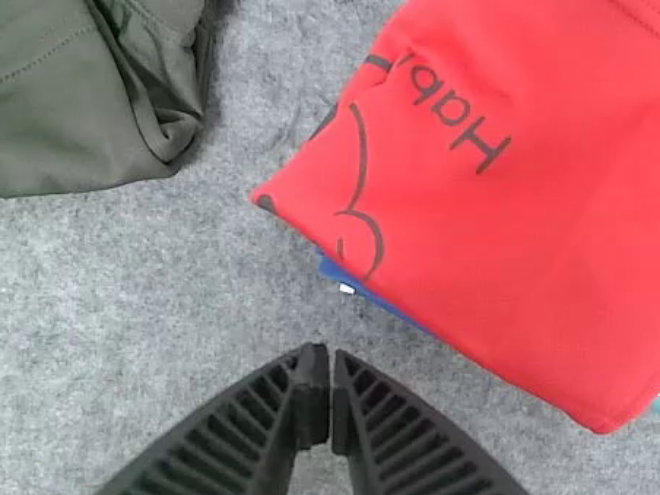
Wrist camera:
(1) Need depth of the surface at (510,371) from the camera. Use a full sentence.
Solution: Looking through the camera, the surface at (510,371) is about 21.0 cm away.
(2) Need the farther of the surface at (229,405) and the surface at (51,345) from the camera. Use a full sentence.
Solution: Of the surface at (229,405) and the surface at (51,345), the one farther from the camera is the surface at (51,345).
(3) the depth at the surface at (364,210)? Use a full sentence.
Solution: From the lens, the surface at (364,210) is about 22.5 cm away.
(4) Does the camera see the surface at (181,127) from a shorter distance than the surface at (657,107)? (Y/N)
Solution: N.
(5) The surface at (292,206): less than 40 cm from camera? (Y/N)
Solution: Y.
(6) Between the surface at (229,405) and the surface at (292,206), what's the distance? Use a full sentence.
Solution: The distance separating the surface at (229,405) and the surface at (292,206) is roughly 12.5 cm.
